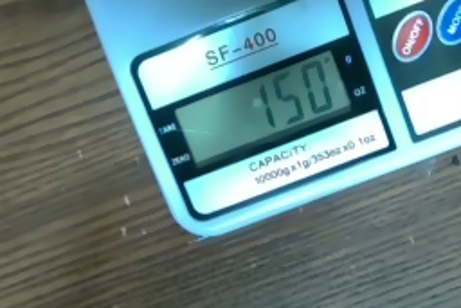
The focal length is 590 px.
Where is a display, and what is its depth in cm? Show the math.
Position in the image: (298, 96)
Edges: (185, 137), (340, 80)
Span in the image = √((340 − 185)² + (137 − 80)²) = 165 px
Actual span ≈ 5.1 cm
Depth = focal length × actual span / span in the image = 590 × 5.1 / 165 = 18.2 cm
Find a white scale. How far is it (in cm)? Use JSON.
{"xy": [330, 51], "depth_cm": 17.9}
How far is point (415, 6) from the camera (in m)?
0.178
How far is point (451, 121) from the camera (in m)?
0.183
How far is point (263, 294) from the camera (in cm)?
20.1
